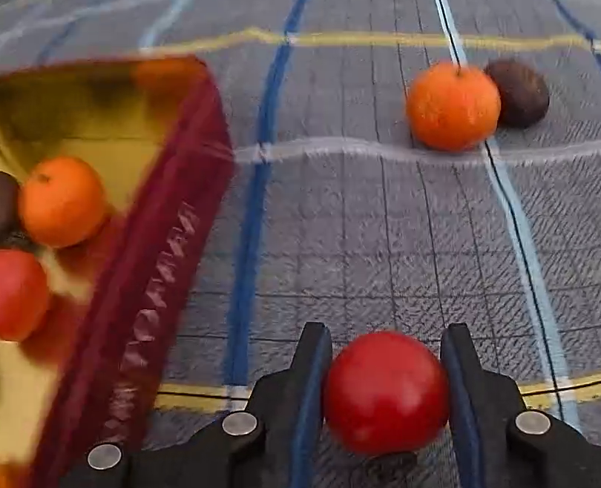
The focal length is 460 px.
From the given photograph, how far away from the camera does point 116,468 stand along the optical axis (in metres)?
0.07

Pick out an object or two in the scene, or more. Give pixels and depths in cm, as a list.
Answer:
- round red fruit (387, 403): 9.1 cm
- dark brown fruit (519, 92): 18.5 cm
- red toffee tin (153, 281): 13.5 cm

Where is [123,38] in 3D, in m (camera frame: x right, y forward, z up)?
(-0.140, 0.303, 0.150)

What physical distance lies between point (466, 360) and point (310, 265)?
0.08m

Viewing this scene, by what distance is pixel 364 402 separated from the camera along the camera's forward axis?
3.65 inches

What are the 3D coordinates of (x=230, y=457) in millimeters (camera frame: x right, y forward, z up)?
(-13, 72, -36)

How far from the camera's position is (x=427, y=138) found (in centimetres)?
18.6

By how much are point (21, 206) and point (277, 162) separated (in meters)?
0.12

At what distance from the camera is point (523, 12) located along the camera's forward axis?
0.28 metres

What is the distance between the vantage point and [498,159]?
18.8cm

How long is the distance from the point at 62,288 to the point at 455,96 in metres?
0.18

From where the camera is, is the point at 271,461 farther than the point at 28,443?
No

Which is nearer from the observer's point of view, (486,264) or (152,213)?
(152,213)

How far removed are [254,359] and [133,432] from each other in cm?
4.7

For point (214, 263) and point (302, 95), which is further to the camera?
point (302, 95)

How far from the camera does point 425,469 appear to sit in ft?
0.39

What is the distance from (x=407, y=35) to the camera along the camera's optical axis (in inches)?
10.23

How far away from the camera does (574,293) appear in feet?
0.47
